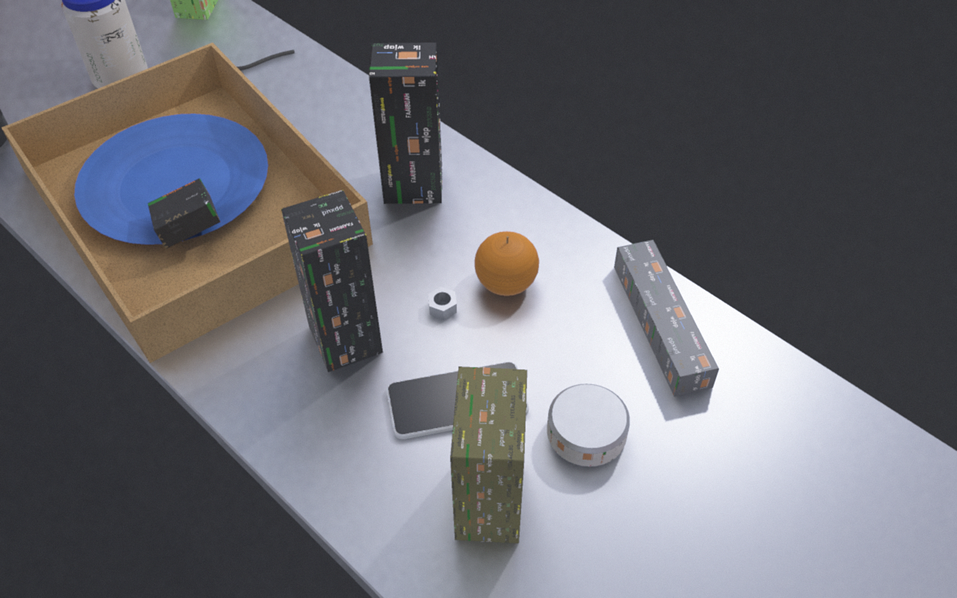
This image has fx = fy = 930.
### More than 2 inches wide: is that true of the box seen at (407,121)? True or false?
true

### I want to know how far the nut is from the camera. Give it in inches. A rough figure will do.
It's about 42 inches away.

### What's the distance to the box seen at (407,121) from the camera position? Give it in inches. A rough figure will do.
Estimated at 43 inches.

